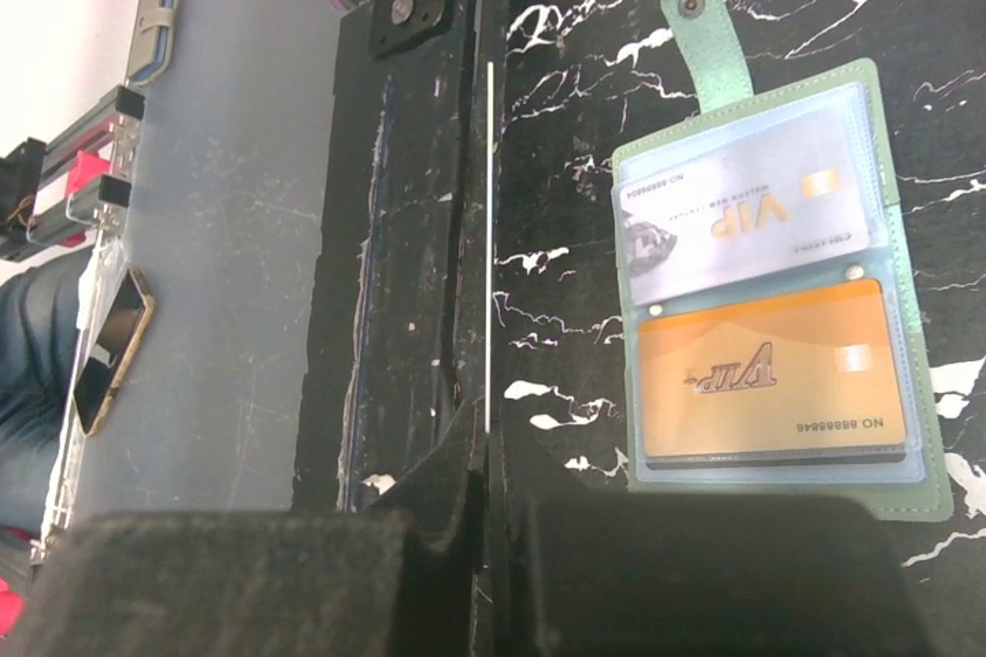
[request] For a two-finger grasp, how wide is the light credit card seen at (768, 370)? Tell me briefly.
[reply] Best guess: 2.1 in.
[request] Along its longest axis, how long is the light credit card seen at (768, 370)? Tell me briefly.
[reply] Best guess, 3.4 in.
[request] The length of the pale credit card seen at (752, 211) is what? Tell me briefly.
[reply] Maybe 3.4 in.
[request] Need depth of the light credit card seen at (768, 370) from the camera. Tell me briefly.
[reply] 8.2 in from the camera.
